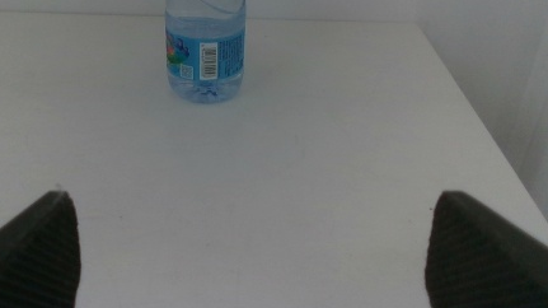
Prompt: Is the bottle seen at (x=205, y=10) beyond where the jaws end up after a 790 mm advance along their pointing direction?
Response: no

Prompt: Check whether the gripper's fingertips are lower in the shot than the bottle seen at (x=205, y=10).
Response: Yes.

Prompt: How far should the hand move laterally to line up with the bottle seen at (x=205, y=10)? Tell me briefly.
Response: Around 21 mm left.

